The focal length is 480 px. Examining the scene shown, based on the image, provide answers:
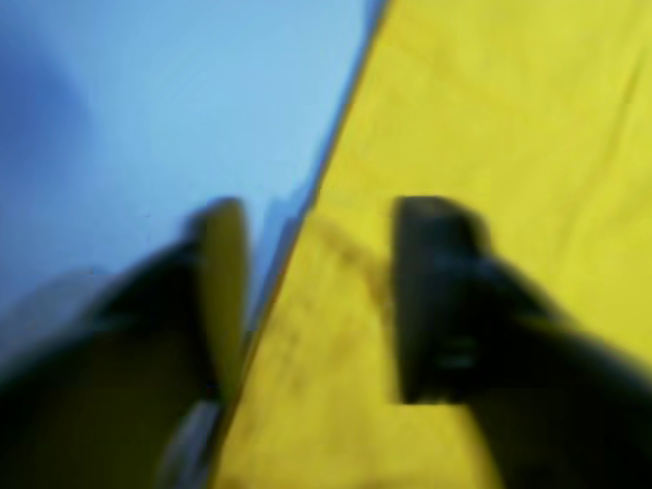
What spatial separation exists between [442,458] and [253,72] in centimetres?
19.3

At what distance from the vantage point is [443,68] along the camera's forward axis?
0.23 meters

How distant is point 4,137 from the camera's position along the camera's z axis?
0.19m

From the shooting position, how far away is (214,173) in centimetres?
20.8

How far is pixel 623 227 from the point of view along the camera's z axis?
253 mm

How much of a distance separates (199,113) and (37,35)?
7.0 cm

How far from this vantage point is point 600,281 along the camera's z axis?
0.25 metres

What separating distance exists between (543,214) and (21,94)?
240 mm

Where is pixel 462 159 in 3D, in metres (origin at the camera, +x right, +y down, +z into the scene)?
(0.066, -0.041, 0.232)

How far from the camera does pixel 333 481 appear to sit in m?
0.20

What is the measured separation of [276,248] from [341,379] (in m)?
0.06

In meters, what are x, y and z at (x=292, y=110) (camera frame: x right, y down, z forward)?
(-0.015, -0.059, 0.217)

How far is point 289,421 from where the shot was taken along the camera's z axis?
0.667 ft

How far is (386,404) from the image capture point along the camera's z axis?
21.3cm

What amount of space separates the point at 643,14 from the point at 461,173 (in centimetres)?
14.6

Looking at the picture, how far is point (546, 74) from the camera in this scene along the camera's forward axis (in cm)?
24.7

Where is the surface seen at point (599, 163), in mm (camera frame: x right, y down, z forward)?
(142, -42, 250)
